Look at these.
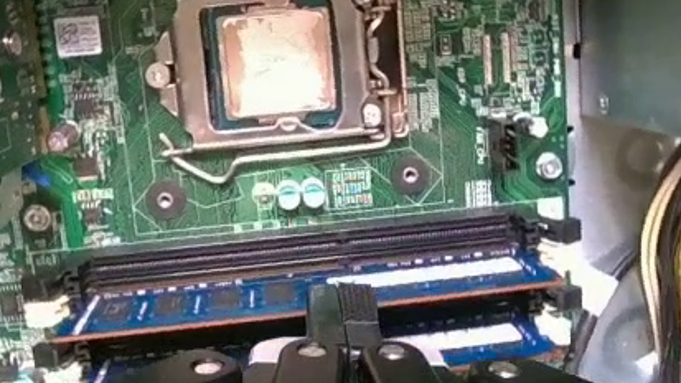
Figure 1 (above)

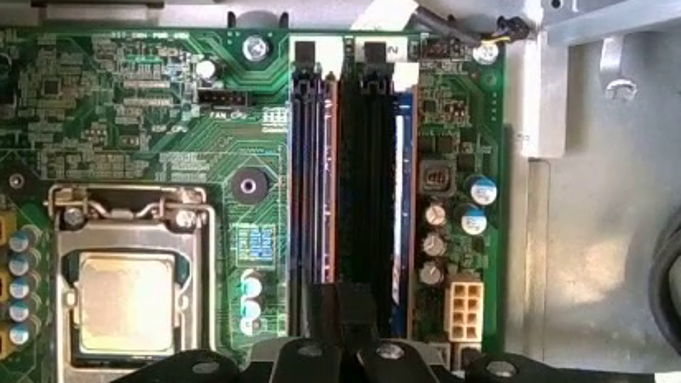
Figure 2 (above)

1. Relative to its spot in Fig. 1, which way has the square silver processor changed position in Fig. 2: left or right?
left
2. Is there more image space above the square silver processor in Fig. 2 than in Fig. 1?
yes
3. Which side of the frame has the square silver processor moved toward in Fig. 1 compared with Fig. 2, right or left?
right
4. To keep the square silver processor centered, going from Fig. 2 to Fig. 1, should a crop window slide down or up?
up
